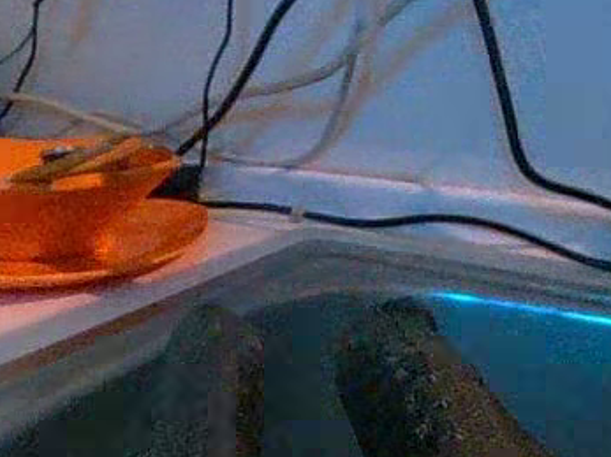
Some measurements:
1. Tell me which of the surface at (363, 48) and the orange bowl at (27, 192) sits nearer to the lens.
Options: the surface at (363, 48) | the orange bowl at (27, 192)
the orange bowl at (27, 192)
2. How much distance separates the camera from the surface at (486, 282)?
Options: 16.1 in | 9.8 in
16.1 in
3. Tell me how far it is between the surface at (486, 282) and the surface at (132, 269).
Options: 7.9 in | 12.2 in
7.9 in
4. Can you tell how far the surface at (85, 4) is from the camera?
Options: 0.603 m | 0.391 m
0.603 m
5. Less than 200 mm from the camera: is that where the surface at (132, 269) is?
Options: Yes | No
No
